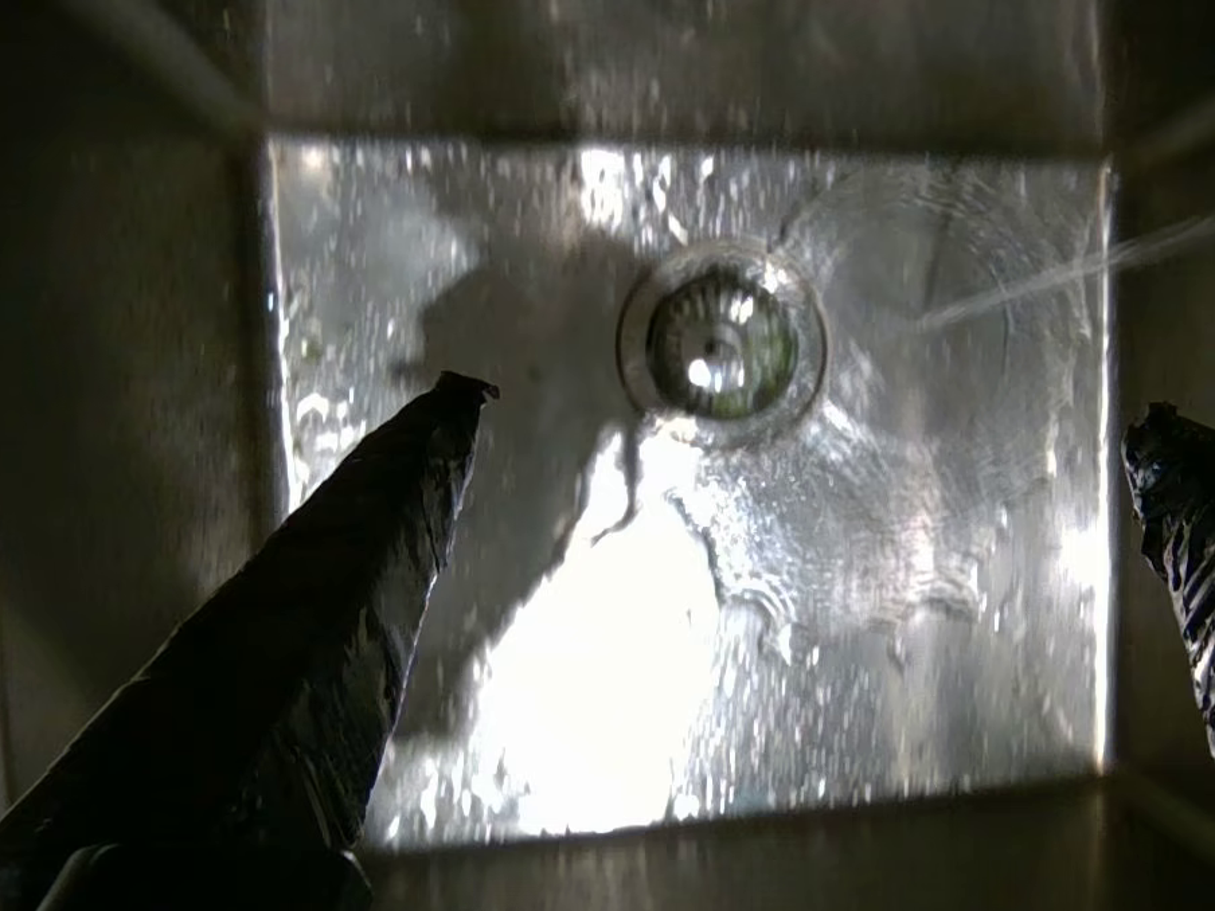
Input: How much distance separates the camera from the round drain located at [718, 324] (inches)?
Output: roughly 19.1 in
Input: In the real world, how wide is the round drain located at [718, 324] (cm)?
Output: roughly 11.6 cm
